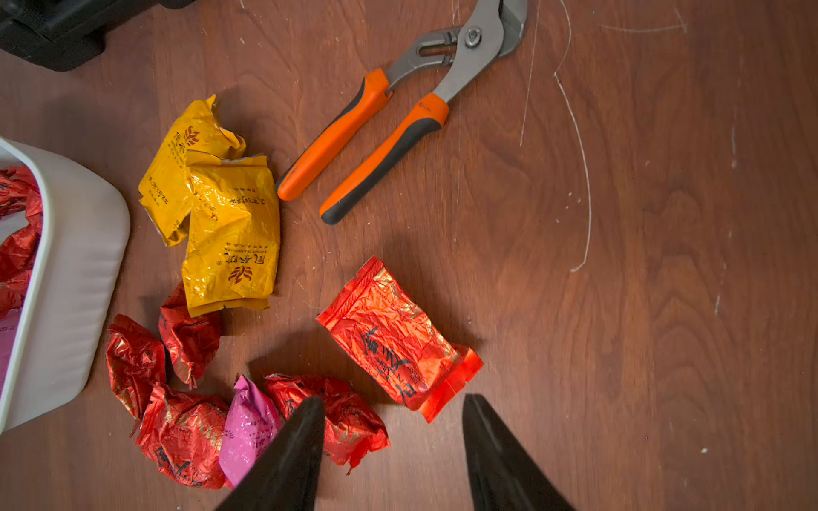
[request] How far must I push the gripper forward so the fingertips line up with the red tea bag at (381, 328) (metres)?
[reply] approx. 0.075 m
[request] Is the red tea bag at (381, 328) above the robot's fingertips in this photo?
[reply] yes
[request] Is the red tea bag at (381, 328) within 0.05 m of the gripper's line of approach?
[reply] yes
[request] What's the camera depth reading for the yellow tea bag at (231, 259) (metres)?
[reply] approx. 0.192 m
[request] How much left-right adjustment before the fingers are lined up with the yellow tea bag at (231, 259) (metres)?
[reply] 0.112 m left
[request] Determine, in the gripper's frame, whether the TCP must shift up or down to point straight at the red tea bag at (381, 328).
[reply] down
